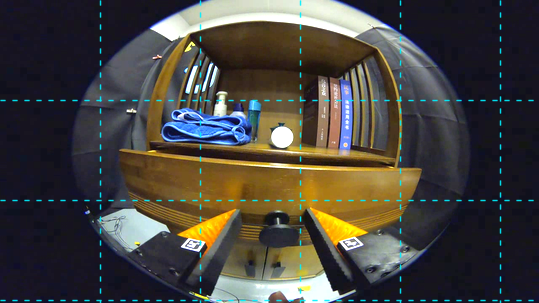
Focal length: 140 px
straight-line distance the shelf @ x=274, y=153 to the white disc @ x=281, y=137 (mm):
36
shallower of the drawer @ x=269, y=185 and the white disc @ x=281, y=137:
drawer
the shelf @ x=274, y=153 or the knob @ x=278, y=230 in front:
knob
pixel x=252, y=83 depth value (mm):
500
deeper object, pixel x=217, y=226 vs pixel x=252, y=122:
pixel x=252, y=122
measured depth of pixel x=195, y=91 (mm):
351
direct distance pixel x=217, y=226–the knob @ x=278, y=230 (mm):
55
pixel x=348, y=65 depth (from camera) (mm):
340
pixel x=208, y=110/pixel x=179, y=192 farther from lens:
pixel x=208, y=110
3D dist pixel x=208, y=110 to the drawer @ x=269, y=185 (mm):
481
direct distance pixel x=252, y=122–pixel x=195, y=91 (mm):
236
